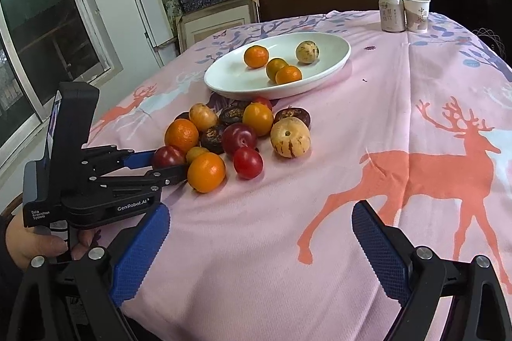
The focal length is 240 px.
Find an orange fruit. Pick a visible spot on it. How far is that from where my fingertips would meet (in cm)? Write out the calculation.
Where the fingertips would meet: at (264, 203), depth ≈ 12.9 cm
Orange fruit: at (207, 170), depth ≈ 22.2 cm
Forward = object depth − fingertip depth = 22.2 − 12.9 = 9.3 cm
Right of the fingertips ≈ -5.3 cm
Down from the fingertips ≈ -0.6 cm
Straight-line distance = √(forward² + right² + down²) = √(9.3² + (-5.3)² + (-0.6)²) = 10.7 cm
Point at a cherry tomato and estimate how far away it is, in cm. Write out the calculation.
Position in the image: (248, 161)
Edges: (238, 148), (256, 175)
Span in pixels = √((256 − 238)² + (175 − 148)²) = 32 px
Physical span ≈ 3.1 cm
Depth = focal length × physical span / span in pixels = 240 × 3.1 / 32 = 23.2 cm
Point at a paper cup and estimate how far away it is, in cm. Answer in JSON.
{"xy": [416, 5], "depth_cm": 39.4}
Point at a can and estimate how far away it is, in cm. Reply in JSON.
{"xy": [390, 4], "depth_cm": 43.2}
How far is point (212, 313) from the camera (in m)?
0.121
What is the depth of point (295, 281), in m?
0.133
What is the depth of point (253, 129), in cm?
26.5
